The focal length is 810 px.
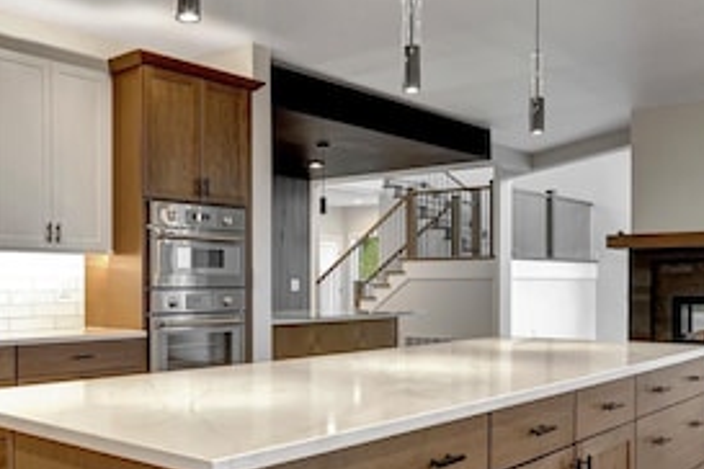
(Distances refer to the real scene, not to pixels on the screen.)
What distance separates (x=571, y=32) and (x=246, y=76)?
6.59 feet

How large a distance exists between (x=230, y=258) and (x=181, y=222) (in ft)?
1.39

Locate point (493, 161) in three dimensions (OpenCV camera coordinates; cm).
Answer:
(144, -72, 842)

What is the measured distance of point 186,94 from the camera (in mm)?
4818

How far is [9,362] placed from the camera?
380cm

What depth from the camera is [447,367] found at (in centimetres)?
260

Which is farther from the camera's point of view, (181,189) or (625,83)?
(625,83)

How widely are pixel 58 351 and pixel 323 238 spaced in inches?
461

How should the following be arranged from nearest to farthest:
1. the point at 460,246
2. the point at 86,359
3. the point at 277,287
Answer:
the point at 86,359 → the point at 277,287 → the point at 460,246

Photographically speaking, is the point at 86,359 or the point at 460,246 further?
the point at 460,246

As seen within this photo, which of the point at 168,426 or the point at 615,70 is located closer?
the point at 168,426

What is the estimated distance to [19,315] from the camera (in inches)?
179

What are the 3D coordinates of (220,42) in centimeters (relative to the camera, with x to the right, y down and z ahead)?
(-83, -119, 520)

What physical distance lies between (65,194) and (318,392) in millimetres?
2963

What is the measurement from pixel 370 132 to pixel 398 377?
445 centimetres

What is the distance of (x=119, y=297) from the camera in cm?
464

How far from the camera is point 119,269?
466 cm

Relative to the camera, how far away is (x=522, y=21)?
486 cm

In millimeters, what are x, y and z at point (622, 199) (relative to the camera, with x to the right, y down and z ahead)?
(4069, -484, 12439)

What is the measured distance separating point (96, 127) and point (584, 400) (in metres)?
3.30

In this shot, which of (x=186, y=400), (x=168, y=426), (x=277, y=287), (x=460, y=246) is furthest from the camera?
(x=460, y=246)

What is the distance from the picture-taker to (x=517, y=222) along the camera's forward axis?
10692 mm

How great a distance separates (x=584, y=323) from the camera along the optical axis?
11758 mm
